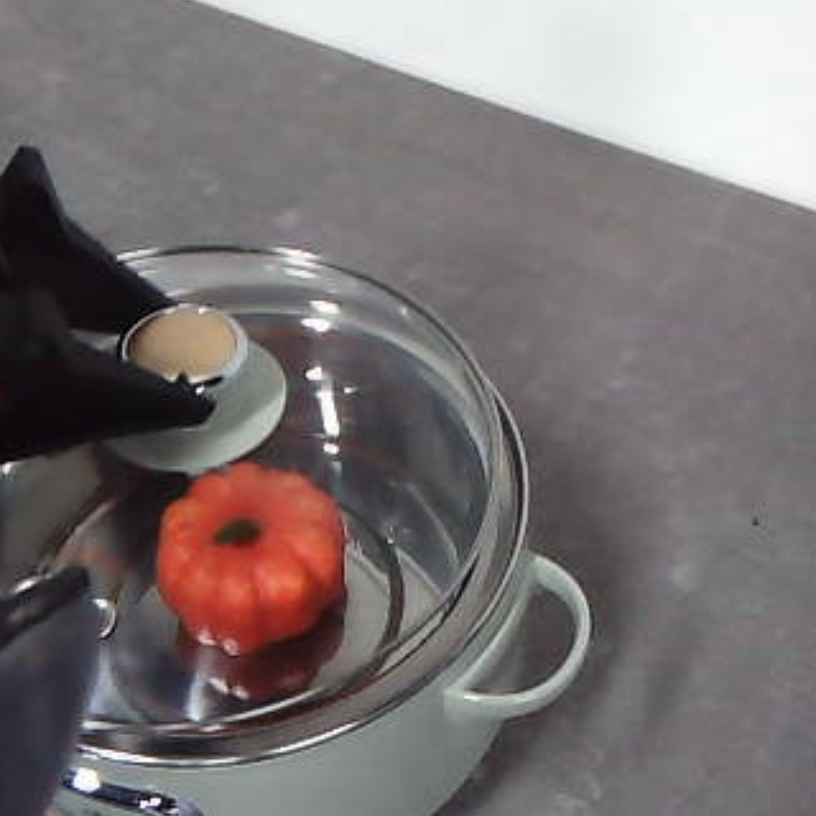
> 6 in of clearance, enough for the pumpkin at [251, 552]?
yes
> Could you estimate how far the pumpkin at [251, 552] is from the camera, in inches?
roughly 18.6 in
